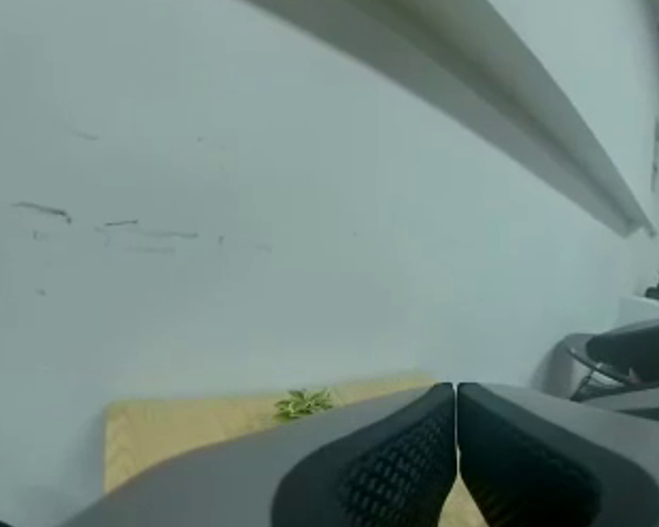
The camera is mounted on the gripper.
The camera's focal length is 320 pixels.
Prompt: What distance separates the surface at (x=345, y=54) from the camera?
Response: 49.7 cm

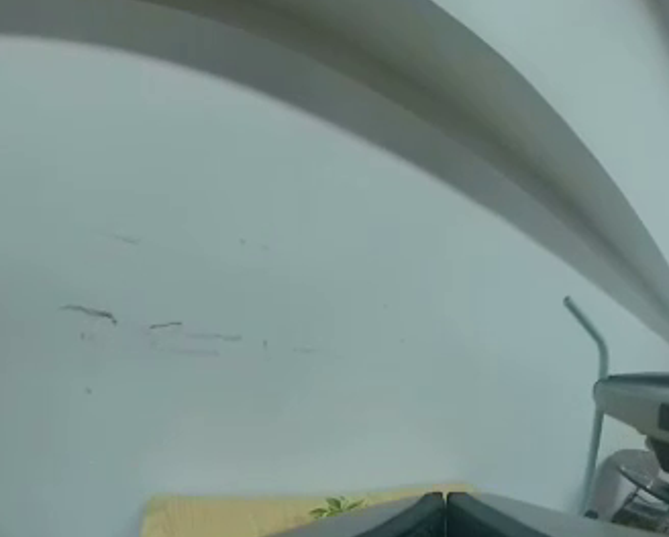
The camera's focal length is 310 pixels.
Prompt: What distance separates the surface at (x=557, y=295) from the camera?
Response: 66.6 cm

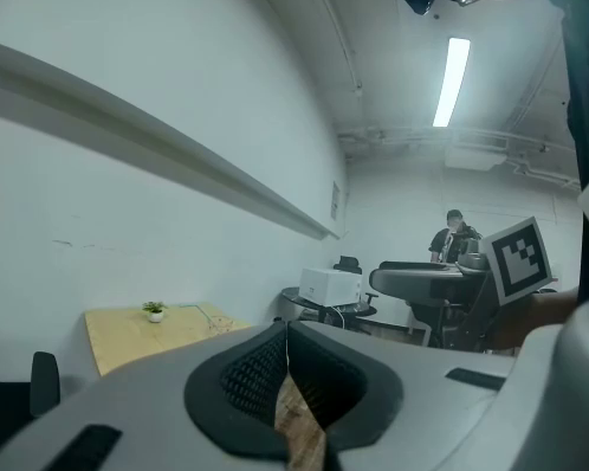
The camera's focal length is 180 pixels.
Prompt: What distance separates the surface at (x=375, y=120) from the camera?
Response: 227.6 cm

